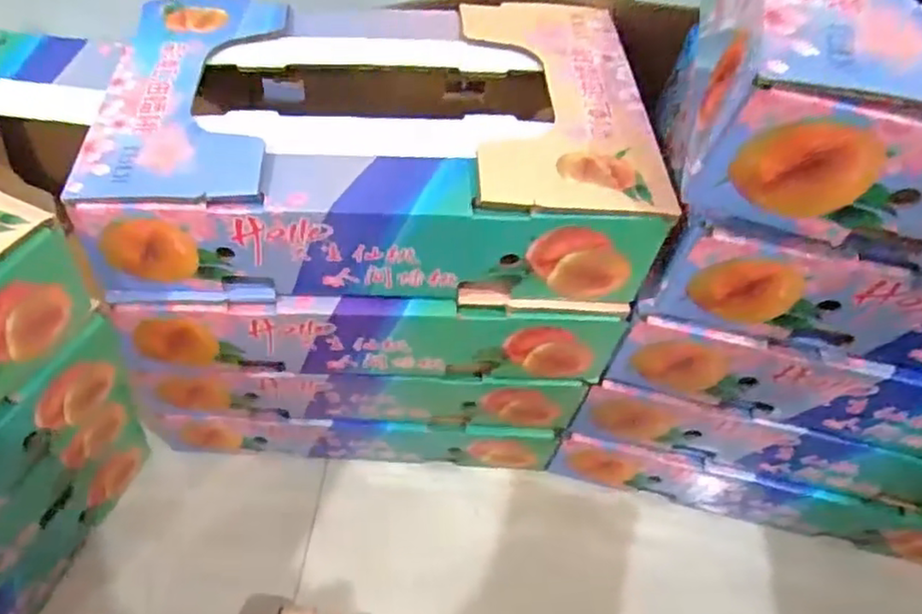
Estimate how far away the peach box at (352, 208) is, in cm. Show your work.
Opposite edges: (64, 193), (675, 193)
True span ≈ 48.7 cm
Apparent span = 675 − 64 = 611 px
Focal length ≈ 680 px
Distance = focal length × true span ÷ apparent span = 680 × 48.7 ÷ 611 = 54.2 cm
